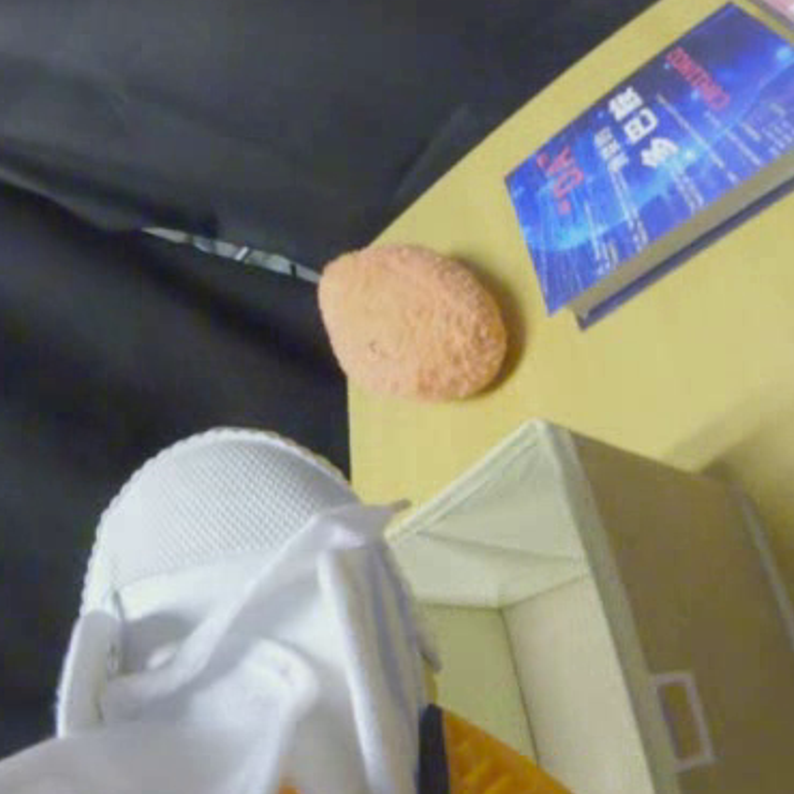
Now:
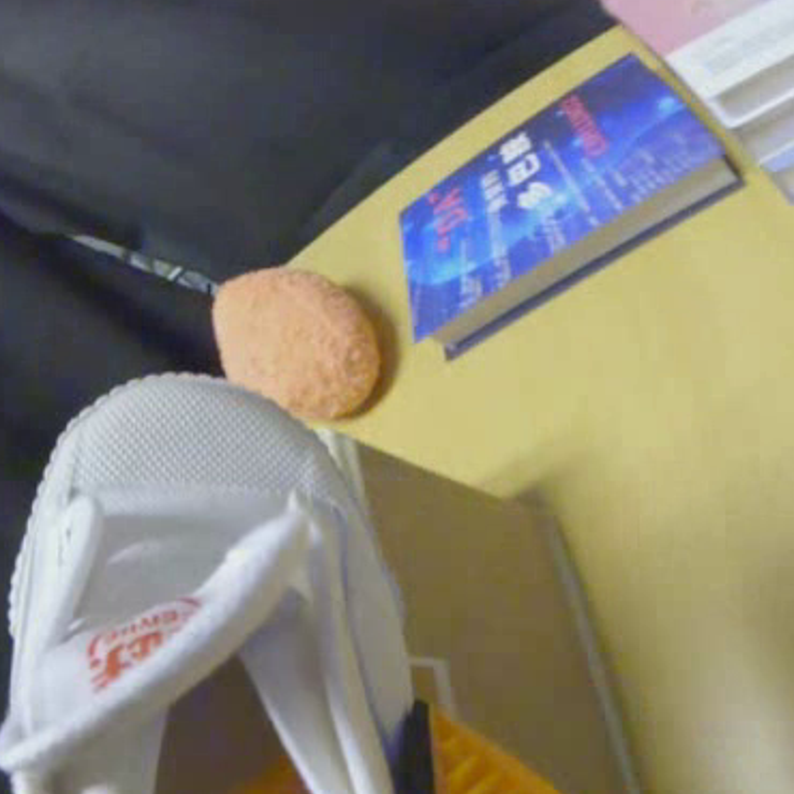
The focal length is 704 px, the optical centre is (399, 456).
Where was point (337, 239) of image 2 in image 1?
[433, 208]
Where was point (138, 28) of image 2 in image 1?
[189, 11]
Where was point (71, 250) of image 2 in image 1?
[151, 244]
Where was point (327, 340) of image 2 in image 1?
[451, 316]
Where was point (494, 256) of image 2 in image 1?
[625, 218]
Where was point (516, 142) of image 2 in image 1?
[624, 98]
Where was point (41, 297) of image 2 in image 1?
[127, 297]
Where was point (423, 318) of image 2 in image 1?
[555, 287]
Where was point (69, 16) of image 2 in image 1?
[113, 4]
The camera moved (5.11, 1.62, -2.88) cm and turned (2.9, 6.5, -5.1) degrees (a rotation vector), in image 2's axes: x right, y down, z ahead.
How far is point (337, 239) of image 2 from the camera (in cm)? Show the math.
Same point in image 1: (433, 208)
Lens distortion: too large to triangulate
Depth ≈ 73.8 cm
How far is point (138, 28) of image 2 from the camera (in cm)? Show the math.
Same point in image 1: (189, 11)
Lens distortion: too large to triangulate
Depth ≈ 59.5 cm
